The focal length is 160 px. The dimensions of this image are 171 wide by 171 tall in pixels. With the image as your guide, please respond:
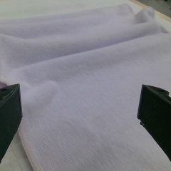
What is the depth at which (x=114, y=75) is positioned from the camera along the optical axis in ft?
0.76

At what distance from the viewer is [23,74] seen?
0.576ft

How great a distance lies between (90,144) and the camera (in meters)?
0.15

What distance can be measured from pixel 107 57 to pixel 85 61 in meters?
0.04

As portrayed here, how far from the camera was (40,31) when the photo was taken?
0.24 m

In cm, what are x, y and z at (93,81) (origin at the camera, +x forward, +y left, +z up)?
(21.0, -1.0, 0.5)

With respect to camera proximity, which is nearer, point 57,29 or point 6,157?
point 6,157

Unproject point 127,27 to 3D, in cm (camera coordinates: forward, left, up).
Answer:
(32.3, -8.4, 11.7)

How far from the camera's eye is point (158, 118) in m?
0.09

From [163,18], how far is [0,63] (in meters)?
0.45

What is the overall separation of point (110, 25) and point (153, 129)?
27.0 centimetres

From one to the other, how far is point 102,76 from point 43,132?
0.12 m

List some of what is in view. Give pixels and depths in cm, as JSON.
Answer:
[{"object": "towel", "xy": [99, 77], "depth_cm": 21.8}]

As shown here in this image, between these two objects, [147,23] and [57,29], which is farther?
[147,23]

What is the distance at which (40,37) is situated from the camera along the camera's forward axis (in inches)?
8.87

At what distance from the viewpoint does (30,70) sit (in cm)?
18.2

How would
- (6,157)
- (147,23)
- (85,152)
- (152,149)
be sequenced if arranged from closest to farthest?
(6,157)
(85,152)
(152,149)
(147,23)

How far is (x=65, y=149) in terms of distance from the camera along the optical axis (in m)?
0.14
